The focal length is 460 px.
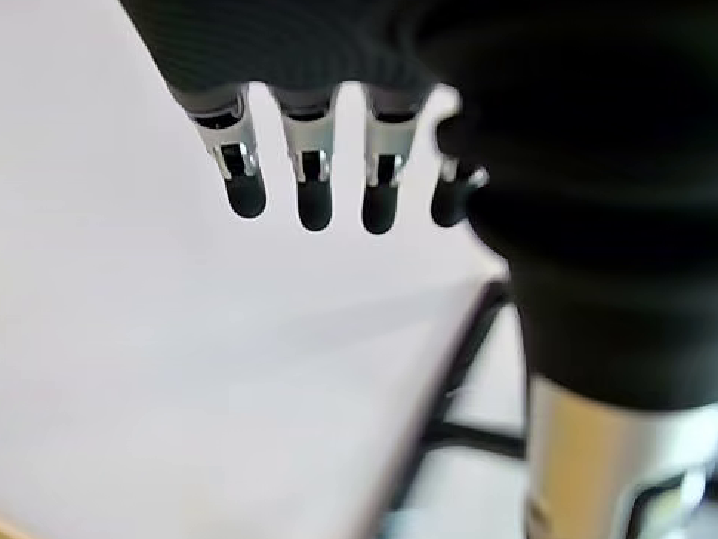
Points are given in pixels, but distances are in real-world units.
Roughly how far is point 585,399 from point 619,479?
19 millimetres

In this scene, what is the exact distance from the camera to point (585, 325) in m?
0.06

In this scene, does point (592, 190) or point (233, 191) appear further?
point (233, 191)

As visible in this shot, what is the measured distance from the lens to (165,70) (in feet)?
0.31

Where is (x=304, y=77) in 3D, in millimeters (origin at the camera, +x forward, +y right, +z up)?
(87, -10, 34)

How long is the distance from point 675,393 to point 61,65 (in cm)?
34.6

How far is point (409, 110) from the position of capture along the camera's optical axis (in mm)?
123

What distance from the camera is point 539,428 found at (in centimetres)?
7.6

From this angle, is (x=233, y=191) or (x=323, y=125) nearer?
(x=323, y=125)

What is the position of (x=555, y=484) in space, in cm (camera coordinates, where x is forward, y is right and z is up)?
(7.7, 3.4, -3.8)

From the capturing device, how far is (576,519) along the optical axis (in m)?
0.08

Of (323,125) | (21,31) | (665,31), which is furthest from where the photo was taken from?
(21,31)

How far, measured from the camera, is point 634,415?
63mm

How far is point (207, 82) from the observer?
9.3 centimetres

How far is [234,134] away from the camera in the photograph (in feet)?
0.49

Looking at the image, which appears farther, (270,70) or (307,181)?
(307,181)

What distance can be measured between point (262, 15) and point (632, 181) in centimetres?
5.7

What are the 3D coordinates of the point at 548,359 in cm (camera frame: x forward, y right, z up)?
(6.6, 2.8, -1.3)

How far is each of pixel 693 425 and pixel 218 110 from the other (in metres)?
0.13

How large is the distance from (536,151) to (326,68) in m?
0.04

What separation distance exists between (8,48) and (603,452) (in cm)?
34.6

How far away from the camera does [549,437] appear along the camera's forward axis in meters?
0.07

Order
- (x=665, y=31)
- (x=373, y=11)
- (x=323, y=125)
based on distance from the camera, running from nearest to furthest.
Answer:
(x=665, y=31), (x=373, y=11), (x=323, y=125)
